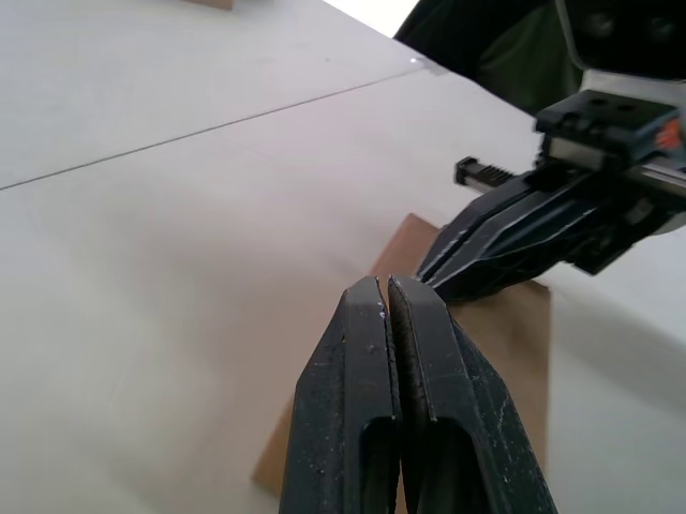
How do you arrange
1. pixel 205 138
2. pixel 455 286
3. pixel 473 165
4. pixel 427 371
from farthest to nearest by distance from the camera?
1. pixel 205 138
2. pixel 473 165
3. pixel 455 286
4. pixel 427 371

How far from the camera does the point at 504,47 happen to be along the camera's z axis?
0.792 m

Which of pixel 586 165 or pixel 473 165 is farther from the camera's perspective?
pixel 473 165

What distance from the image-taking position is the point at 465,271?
0.412 ft

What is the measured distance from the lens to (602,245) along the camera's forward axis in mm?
148

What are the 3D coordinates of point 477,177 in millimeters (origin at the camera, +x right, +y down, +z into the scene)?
(65, -38, 205)

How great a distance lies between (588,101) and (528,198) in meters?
0.047

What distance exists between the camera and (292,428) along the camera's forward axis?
5.9 centimetres

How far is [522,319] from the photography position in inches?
5.39

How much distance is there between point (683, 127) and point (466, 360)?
13.6cm

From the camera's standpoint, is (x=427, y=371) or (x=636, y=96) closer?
(x=427, y=371)

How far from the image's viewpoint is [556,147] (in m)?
0.151

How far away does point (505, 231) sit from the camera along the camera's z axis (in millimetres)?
132

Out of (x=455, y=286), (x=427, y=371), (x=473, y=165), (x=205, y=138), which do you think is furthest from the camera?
(x=205, y=138)

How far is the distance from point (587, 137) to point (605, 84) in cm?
3.0

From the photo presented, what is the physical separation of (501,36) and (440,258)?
834mm

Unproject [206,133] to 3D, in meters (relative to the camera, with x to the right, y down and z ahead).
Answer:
(-0.103, -0.092, 0.315)

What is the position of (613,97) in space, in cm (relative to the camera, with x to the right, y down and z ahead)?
(9.8, -5.7, 15.1)

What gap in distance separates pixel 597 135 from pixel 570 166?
14mm

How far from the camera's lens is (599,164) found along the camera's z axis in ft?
0.464

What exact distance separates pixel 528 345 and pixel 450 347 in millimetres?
76

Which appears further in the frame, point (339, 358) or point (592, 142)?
point (592, 142)

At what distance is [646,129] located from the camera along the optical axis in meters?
0.136
